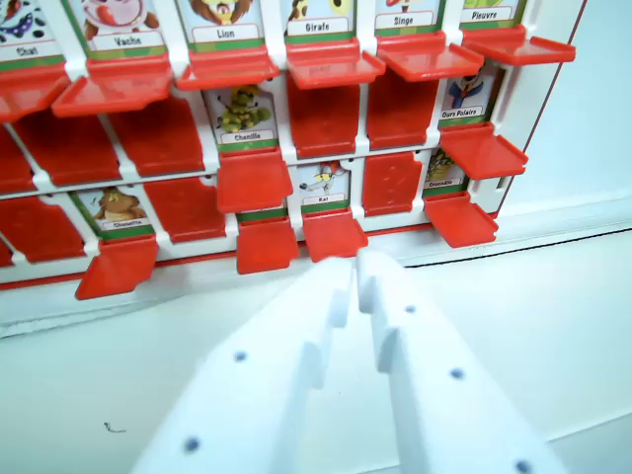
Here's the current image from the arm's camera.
Query: I need the actual distance from the table near (553, 326) to the red flap board near (326, 120), not the on-screen one.
(A) 19.9 centimeters
(B) 39.2 centimeters
(C) 76.9 centimeters
Result: (A)
Query: I need the actual distance from the spot at (239, 253) to the spot at (112, 28), not the on-screen one.
(A) 4.6 centimeters
(B) 19.1 centimeters
(C) 9.4 centimeters
Result: (C)
Query: I need the actual distance from the spot at (546, 421) to the spot at (446, 355), not the on-screen one.
(A) 21.9 centimeters
(B) 41.0 centimeters
Result: (A)
Query: I need the actual distance from the spot at (493, 348) to the spot at (618, 106), not the on-screen one.
(A) 9.1 centimeters
(B) 15.4 centimeters
Result: (B)
